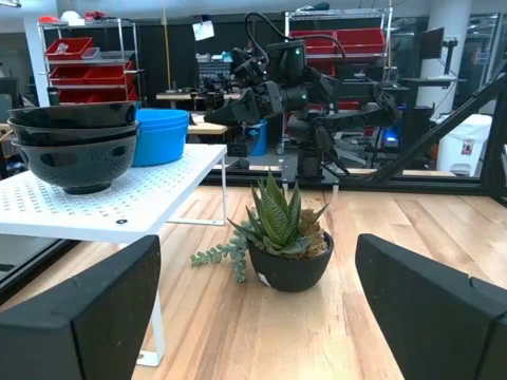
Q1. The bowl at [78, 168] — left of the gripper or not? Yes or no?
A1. Yes.

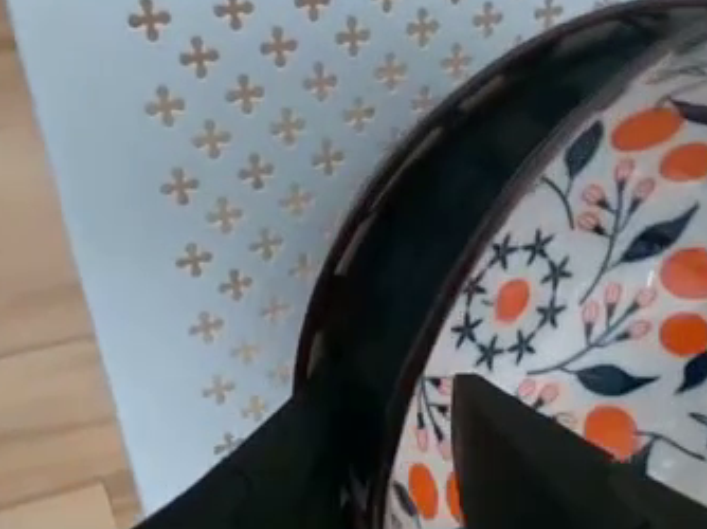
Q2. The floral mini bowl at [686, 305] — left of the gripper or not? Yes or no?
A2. No.

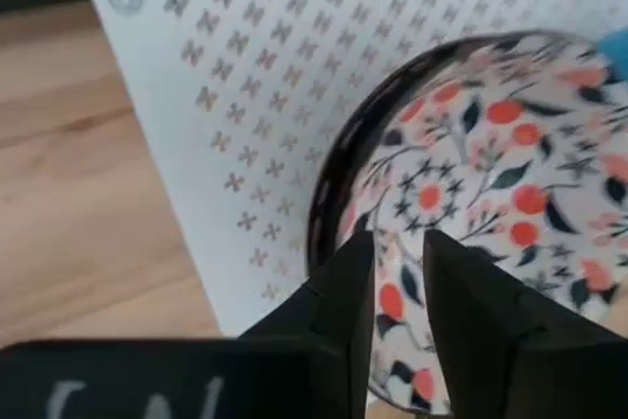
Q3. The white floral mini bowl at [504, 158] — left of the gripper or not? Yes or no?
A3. No.

